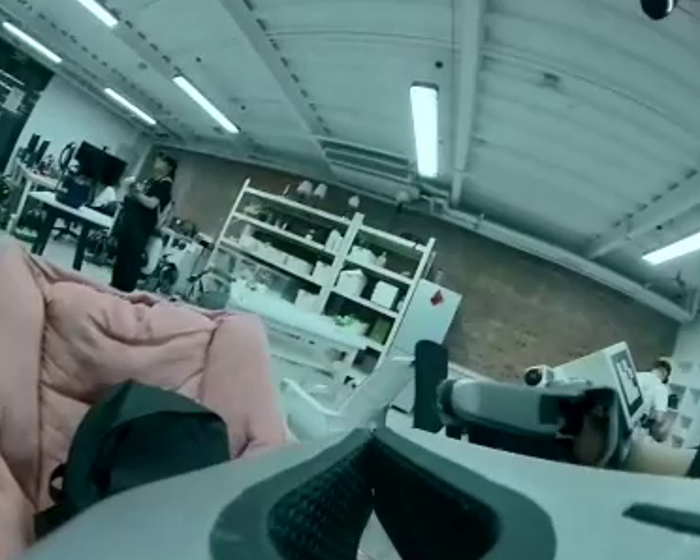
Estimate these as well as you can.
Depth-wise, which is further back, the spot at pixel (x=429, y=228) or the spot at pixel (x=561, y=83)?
spot at pixel (x=429, y=228)

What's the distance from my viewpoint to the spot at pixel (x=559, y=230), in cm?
323

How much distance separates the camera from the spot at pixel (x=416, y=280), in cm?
329

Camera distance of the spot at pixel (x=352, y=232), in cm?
368

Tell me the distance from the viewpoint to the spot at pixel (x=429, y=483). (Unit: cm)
7

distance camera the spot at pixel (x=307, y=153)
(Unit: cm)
435

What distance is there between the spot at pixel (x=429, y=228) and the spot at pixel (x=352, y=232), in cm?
112

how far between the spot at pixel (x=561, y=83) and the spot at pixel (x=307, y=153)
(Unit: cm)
364

